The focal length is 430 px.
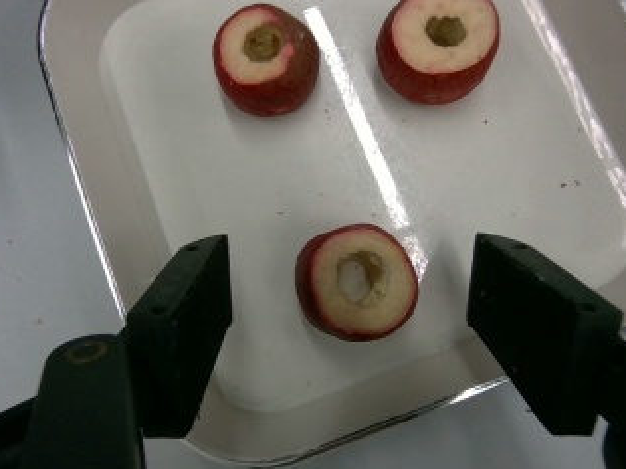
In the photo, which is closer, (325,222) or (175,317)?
(175,317)

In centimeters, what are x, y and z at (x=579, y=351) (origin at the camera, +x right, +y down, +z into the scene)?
(3.9, 1.7, 6.3)

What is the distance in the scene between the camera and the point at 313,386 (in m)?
0.12

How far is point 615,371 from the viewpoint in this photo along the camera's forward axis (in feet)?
0.20

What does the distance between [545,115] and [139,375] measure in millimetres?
124

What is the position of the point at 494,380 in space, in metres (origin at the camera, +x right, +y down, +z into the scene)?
(0.042, 0.034, 0.100)

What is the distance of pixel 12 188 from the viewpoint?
13.5 centimetres

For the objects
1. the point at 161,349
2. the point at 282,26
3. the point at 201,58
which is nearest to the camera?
the point at 161,349

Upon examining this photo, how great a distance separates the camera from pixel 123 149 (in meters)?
0.13

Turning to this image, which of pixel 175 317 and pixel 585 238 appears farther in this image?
pixel 585 238

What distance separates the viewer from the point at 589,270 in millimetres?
118

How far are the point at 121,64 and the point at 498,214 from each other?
12.3cm

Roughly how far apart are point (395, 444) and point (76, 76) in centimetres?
14.2

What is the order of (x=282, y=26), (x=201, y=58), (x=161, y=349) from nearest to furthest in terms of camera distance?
(x=161, y=349), (x=282, y=26), (x=201, y=58)

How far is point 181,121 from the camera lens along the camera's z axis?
132mm

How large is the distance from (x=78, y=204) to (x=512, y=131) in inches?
5.22

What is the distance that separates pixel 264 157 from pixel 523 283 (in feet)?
0.26

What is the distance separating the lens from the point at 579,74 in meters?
0.12

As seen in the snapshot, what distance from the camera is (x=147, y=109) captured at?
0.436ft

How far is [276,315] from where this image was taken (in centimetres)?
12.3

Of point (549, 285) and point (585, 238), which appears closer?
point (549, 285)

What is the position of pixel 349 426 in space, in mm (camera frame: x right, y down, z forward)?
(9, 47, 105)

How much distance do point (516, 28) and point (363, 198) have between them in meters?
0.07
